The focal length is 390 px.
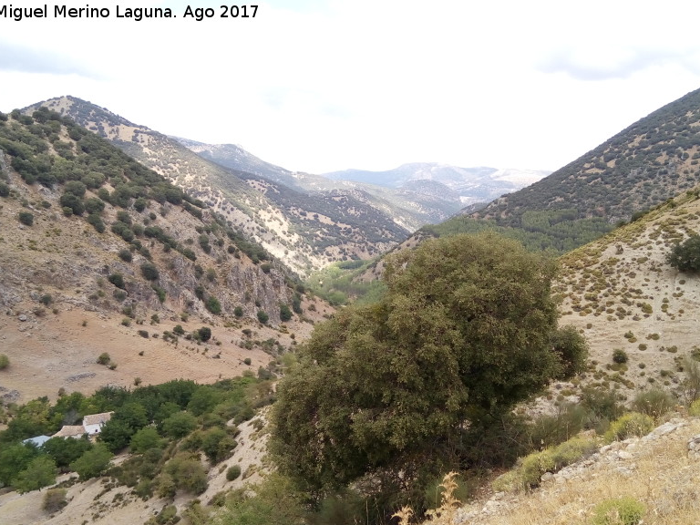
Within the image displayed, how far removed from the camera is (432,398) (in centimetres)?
1234

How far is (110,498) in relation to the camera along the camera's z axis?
99.7 ft

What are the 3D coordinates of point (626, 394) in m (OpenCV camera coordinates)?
(12.31, 5.84, 16.64)

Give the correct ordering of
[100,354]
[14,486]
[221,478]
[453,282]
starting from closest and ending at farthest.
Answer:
[453,282]
[221,478]
[14,486]
[100,354]

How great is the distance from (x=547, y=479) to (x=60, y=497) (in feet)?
128

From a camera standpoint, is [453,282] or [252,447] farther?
[252,447]

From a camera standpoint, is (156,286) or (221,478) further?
(156,286)

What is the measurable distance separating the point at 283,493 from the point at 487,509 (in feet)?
34.0

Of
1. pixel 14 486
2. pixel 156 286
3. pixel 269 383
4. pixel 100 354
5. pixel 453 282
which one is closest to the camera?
pixel 453 282

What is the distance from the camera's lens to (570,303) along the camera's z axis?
24.1 metres

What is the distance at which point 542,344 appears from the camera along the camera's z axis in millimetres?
13569

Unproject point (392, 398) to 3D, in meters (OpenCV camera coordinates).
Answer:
(1.42, 4.41, 12.61)

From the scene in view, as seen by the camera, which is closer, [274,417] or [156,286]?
[274,417]

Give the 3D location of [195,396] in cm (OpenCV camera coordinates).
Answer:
(-1742, 1539, 4598)

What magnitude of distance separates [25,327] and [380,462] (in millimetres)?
60380

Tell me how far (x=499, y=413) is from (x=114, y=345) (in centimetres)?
5845

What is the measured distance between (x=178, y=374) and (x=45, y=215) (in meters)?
35.7

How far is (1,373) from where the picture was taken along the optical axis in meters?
49.6

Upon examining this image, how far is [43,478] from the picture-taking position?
3340cm

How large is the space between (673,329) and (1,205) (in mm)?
83680

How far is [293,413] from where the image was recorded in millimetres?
13704

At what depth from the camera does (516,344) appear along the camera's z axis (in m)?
12.9

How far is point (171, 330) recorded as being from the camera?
65597 mm
